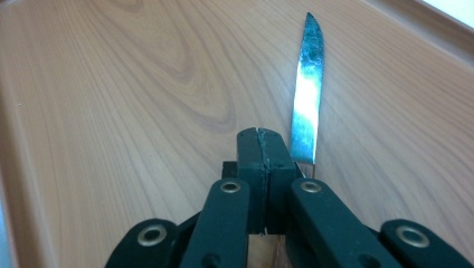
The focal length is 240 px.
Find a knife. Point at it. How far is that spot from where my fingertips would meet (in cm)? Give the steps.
Where the fingertips would meet: at (255, 147), depth ~ 11.2 cm
Knife: at (305, 121), depth ~ 12.6 cm
Ahead = object depth - fingertip depth = 12.6 - 11.2 = 1.4 cm
Right of the fingertips ~ 2.7 cm
Down from the fingertips ~ -1.3 cm
Straight-line distance = sqrt(ahead**2 + right**2 + down**2) = sqrt(1.4**2 + 2.7**2 + (-1.3)**2) = 3.3 cm
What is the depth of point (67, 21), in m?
0.204
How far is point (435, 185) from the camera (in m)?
0.114
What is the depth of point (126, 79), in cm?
16.7
